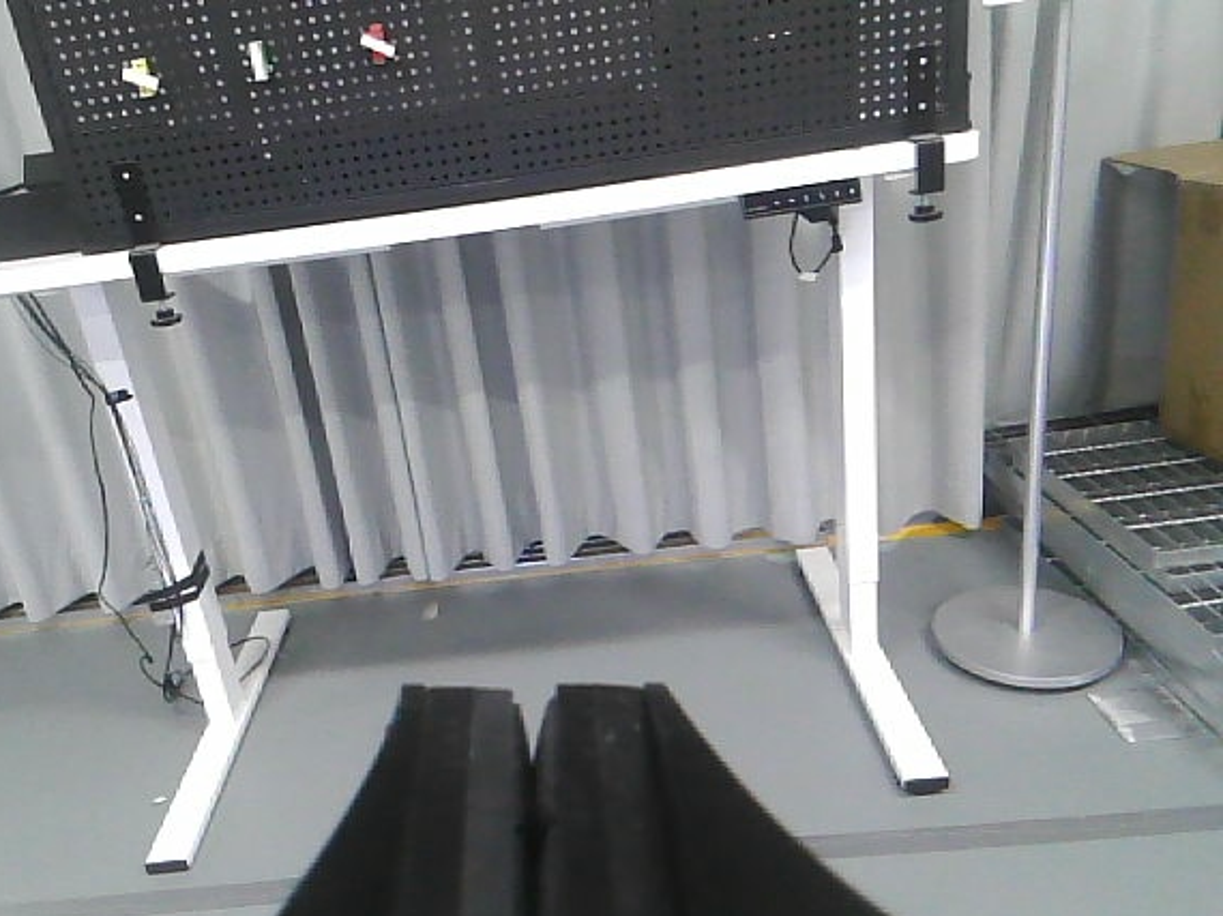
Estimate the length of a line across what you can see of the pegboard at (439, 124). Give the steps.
True size: about 99.0 cm
Edge pixels: (48, 124), (966, 124)
Size in pixels = 966 - 48 = 918 px
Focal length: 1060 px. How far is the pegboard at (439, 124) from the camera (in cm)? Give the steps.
Depth = focal length * true size / size in pixels = 1060 * 99.0 / 918 = 114.3 cm
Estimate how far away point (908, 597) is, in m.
1.895
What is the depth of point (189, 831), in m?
1.550
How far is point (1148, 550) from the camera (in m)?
1.593
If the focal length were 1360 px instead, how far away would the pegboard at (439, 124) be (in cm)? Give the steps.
Depth = focal length * true size / size in pixels = 1360 * 99.0 / 918 = 146.7 cm
